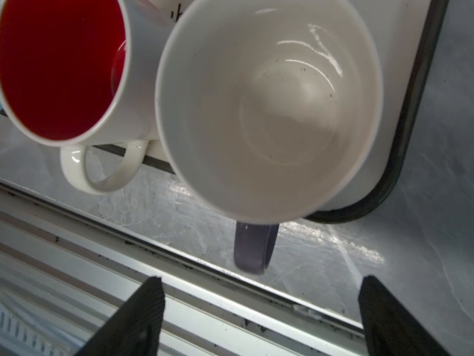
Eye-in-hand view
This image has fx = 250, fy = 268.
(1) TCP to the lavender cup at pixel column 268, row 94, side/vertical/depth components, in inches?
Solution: 0.2 inches to the right, 1.4 inches up and 4.5 inches forward from the fingertips.
